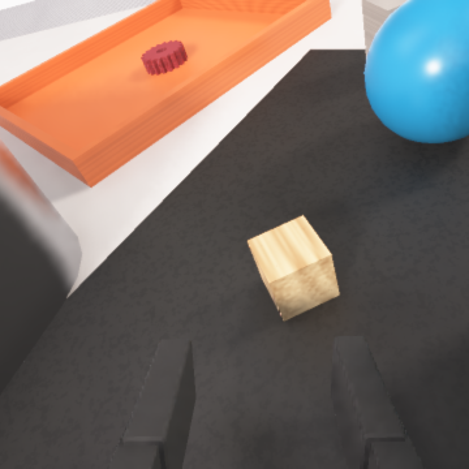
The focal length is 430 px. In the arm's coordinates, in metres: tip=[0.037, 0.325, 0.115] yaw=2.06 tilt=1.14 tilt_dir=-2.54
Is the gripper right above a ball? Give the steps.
Ball: pixel (443, 68)
Where the gripper would land if lowered straight down: (278, 398)
Error right in the picture ≈ 0.069 m
Error up in the picture ≈ 0.085 m
Picture right, in the arm's axes = (cos(yaw), sin(yaw)) = (cos(2.06), sin(2.06)) = (-0.470, 0.883)
Picture up, in the arm's axes = (-sin(yaw), cos(yaw)) = (-0.883, -0.470)
Move = error right × picture right + error up × picture up = 0.069 × (-0.470, 0.883) + 0.085 × (-0.883, -0.470) = (-0.107, 0.021) m
New position = tip + move = (0.037, 0.325) + (-0.107, 0.021) = (-0.070, 0.346) m
Length of the move = √((-0.107)² + 0.021²) = 0.109 m
Lined up (within 0.02 m)? 0.109 ≥ 0.02, so no
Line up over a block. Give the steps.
Block: pixel (295, 267)
Where the gripper would land if lowered straight down: (278, 398)
Error right in the picture ≈ 0.011 m
Error up in the picture ≈ 0.029 m
Picture right, in the arm's axes = (cos(yaw), sin(yaw)) = (cos(2.06), sin(2.06)) = (-0.470, 0.883)
Picture up, in the arm's axes = (-sin(yaw), cos(yaw)) = (-0.883, -0.470)
Move = error right × picture right + error up × picture up = 0.011 × (-0.470, 0.883) + 0.029 × (-0.883, -0.470) = (-0.031, -0.004) m
New position = tip + move = (0.037, 0.325) + (-0.031, -0.004) = (0.006, 0.321) m
Length of the move = √((-0.031)² + (-0.004)²) = 0.031 m
Lined up to begin with (within 0.02 m)? 0.031 ≥ 0.02, so no
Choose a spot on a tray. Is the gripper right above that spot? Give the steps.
Tray: pixel (121, 84)
Where the gripper would land if lowered straight down: (278, 398)
Error right in the picture ≈ -0.109 m
Error up in the picture ≈ 0.255 m
Picture right, in the arm's axes = (cos(yaw), sin(yaw)) = (cos(2.06), sin(2.06)) = (-0.470, 0.883)
Picture up, in the arm's axes = (-sin(yaw), cos(yaw)) = (-0.883, -0.470)
Move = error right × picture right + error up × picture up = -0.109 × (-0.470, 0.883) + 0.255 × (-0.883, -0.470) = (-0.174, -0.216) m
New position = tip + move = (0.037, 0.325) + (-0.174, -0.216) = (-0.137, 0.109) m
Length of the move = √((-0.174)² + (-0.216)²) = 0.277 m
Lined up (within 0.02 m)? 0.277 ≥ 0.02, so no
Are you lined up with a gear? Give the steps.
Gear: pixel (164, 57)
Where the gripper would land if lowered straight down: (278, 398)
Error right in the picture ≈ -0.070 m
Error up in the picture ≈ 0.254 m
Picture right, in the arm's axes = (cos(yaw), sin(yaw)) = (cos(2.06), sin(2.06)) = (-0.470, 0.883)
Picture up, in the arm's axes = (-sin(yaw), cos(yaw)) = (-0.883, -0.470)
Move = error right × picture right + error up × picture up = -0.070 × (-0.470, 0.883) + 0.254 × (-0.883, -0.470) = (-0.191, -0.181) m
New position = tip + move = (0.037, 0.325) + (-0.191, -0.181) = (-0.154, 0.144) m
Length of the move = √((-0.191)² + (-0.181)²) = 0.263 m
Lined up (within 0.02 m)? 0.263 ≥ 0.02, so no
